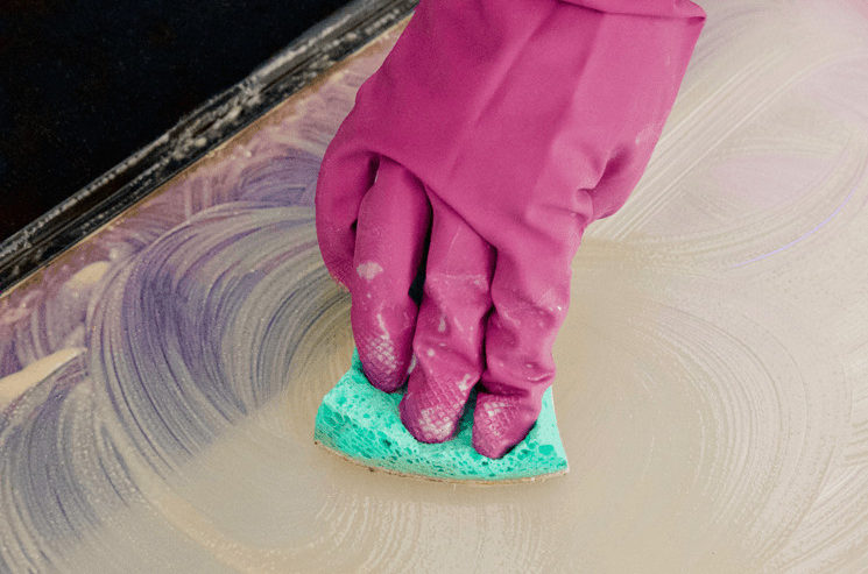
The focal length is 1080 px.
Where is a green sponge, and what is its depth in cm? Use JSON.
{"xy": [449, 460], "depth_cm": 40.6}
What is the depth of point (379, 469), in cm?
41.9
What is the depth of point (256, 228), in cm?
46.4
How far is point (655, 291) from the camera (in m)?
0.45
